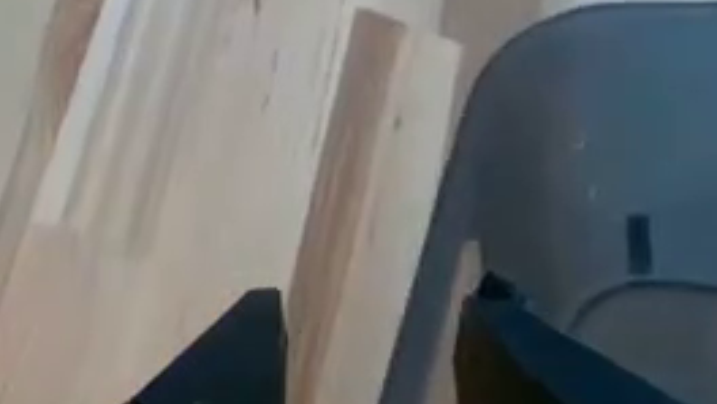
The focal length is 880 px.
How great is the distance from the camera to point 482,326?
96mm

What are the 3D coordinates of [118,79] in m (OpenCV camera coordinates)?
(-0.082, -0.042, 0.295)

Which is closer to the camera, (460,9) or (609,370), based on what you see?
(609,370)

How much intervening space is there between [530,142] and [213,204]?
126mm

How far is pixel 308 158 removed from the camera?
311 millimetres

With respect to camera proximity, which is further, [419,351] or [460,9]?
[460,9]

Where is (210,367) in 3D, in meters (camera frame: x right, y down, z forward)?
(-0.014, 0.015, 0.080)

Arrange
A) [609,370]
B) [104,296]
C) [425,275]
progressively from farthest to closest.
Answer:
[425,275], [104,296], [609,370]

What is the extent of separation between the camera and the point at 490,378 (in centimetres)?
9.2

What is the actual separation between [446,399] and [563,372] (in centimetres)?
23.0

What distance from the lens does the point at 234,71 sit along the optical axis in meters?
0.310

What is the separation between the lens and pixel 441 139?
0.330 metres

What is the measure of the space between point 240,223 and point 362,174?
1.91 inches

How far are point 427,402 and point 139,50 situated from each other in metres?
0.156

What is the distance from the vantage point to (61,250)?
0.903 ft

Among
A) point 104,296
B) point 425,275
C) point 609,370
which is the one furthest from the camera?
point 425,275

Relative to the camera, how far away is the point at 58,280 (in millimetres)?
273

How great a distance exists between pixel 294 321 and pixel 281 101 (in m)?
0.078

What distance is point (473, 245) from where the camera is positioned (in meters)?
0.324

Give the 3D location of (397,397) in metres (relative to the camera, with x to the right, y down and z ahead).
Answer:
(0.013, 0.066, 0.301)

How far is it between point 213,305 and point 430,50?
0.422 feet

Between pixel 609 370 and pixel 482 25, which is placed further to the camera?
pixel 482 25

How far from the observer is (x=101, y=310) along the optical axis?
0.275 meters
